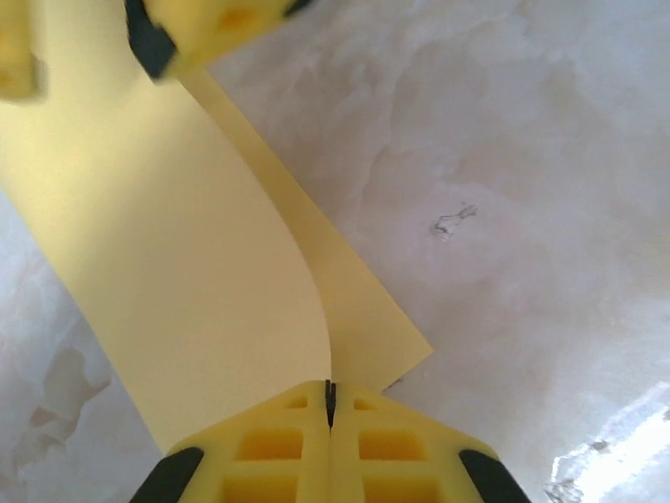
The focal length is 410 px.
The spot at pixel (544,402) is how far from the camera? 11.1 cm
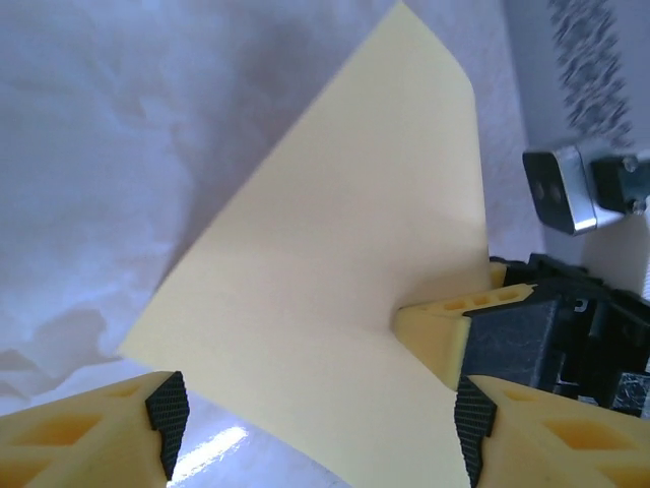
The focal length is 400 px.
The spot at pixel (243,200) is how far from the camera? 21.0 cm
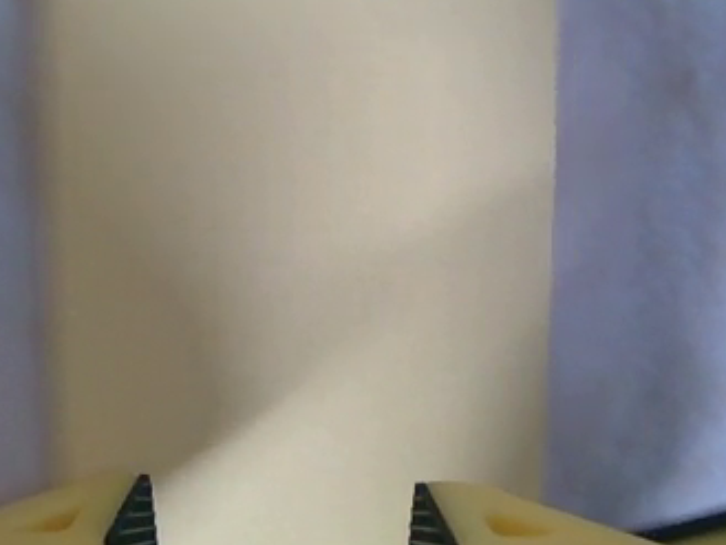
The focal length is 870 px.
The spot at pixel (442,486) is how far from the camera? 9.1 cm
